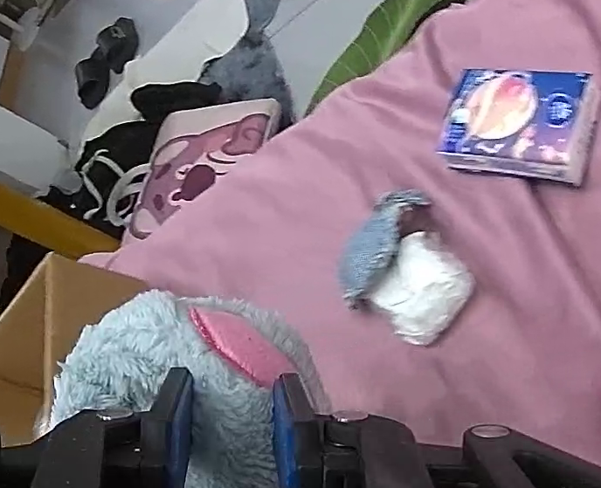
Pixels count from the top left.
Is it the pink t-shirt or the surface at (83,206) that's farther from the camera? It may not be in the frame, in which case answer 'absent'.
absent
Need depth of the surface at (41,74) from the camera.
The depth is 2302 millimeters.
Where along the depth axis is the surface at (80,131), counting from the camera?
About 1781 millimeters from the camera.
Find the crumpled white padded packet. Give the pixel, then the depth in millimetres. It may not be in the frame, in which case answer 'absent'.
(426,296), 273 millimeters
